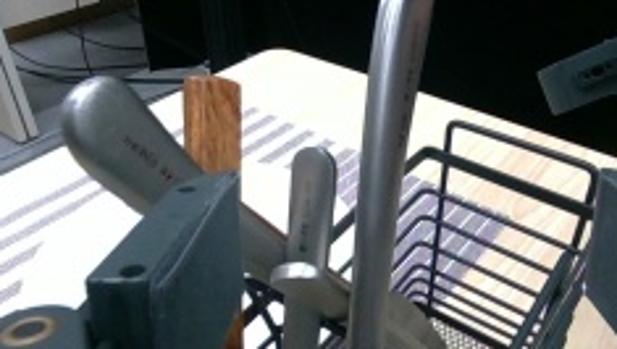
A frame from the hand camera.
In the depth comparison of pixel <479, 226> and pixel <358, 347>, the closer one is pixel <358, 347>.
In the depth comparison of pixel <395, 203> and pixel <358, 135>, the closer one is pixel <395, 203>.
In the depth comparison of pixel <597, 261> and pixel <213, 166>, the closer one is pixel <597, 261>.
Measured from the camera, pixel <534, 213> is 407 mm away.
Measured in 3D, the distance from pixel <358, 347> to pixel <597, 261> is 61 mm.
